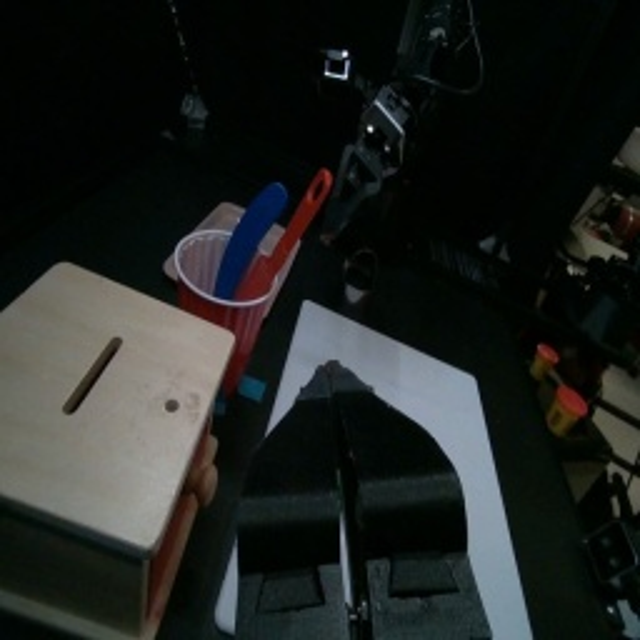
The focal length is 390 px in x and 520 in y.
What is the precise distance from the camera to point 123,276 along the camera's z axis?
0.494 meters

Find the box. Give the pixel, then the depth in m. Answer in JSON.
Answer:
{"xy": [101, 426], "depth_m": 0.231}

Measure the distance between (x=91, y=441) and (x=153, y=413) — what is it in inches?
1.42

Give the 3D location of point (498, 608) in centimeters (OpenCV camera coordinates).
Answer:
(16.6, 19.9, 36.0)

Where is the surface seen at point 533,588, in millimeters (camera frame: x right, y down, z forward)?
(214, 198, 387)

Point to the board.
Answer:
[401, 401]

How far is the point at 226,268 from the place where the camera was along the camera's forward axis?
382 millimetres

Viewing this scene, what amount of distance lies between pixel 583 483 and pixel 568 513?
573 mm

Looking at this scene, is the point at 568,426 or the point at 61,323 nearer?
the point at 61,323

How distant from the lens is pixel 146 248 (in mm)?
542

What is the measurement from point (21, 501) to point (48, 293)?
5.05 inches

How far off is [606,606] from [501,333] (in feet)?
1.197

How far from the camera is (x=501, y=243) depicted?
2.864ft

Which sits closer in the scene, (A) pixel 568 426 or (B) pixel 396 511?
(B) pixel 396 511

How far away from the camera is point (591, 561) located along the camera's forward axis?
41.7 centimetres

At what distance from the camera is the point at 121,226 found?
55.5 cm

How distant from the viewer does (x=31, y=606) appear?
0.831 ft

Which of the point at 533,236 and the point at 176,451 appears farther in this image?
the point at 533,236

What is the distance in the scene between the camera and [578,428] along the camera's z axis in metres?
0.867
